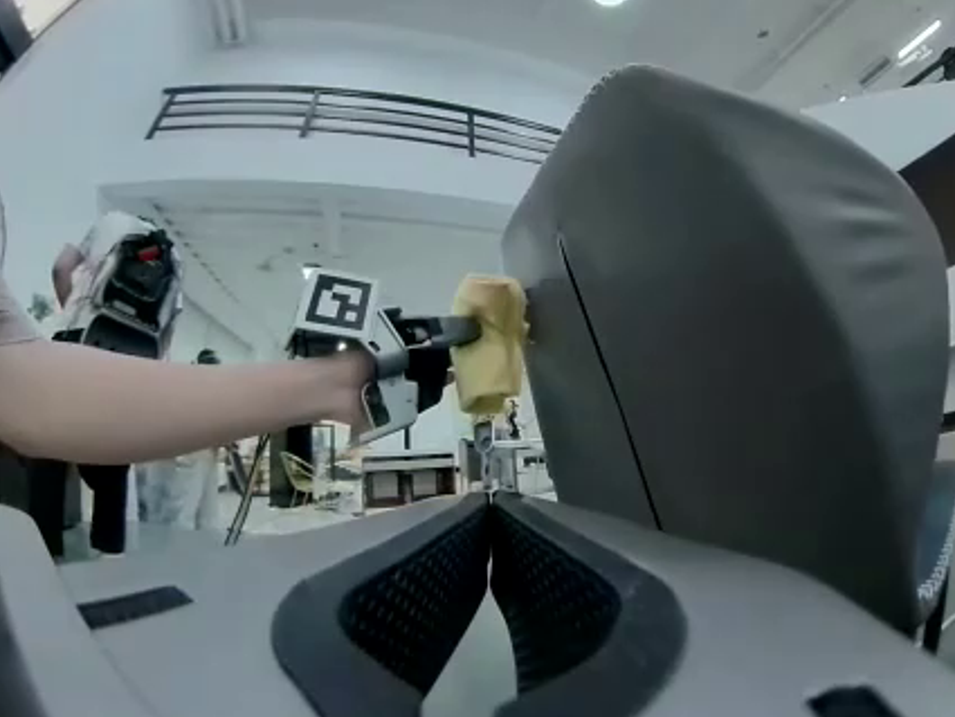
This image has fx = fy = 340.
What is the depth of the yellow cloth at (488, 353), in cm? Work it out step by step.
Physical span ≈ 16.8 cm
Endpoints: (483, 419), (494, 276)
Span in pixels = √((494 − 483)² + (419 − 276)²) = 143 px
Distance from the camera = focal length × physical span ÷ span in pixels = 340 × 16.8 ÷ 143 = 39.9 cm
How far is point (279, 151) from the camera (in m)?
2.210
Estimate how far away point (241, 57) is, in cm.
268.2
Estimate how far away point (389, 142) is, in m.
2.764
